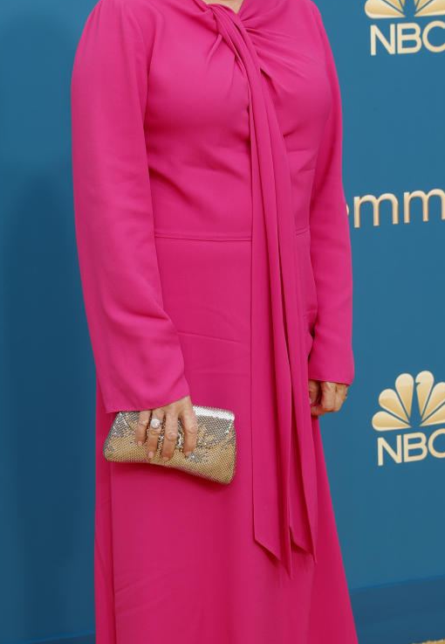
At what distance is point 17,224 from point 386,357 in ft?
2.79

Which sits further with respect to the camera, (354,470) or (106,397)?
(354,470)

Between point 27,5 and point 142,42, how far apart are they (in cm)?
78

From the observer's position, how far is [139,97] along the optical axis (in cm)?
179

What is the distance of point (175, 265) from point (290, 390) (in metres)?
0.24

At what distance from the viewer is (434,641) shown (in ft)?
9.77

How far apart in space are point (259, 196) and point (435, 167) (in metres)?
1.07

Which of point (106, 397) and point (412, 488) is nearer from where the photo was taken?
point (106, 397)

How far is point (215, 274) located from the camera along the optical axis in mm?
1886

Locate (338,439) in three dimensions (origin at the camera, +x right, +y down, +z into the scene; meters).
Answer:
(0.25, 0.25, 2.88)

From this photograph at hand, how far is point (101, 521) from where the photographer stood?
1.98 meters

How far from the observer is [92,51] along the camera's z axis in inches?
71.1

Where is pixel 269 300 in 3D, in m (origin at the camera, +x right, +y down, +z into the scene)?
(0.07, -0.03, 1.90)

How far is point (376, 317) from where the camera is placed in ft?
9.35

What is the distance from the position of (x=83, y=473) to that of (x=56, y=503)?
8cm

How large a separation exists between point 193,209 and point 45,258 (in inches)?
30.8

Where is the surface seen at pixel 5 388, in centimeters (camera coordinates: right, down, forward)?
(-43, 13, 261)

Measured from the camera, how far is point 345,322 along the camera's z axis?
2086mm

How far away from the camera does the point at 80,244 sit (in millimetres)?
1889

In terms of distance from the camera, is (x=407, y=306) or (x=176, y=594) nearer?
(x=176, y=594)

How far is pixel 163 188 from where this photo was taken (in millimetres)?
1870
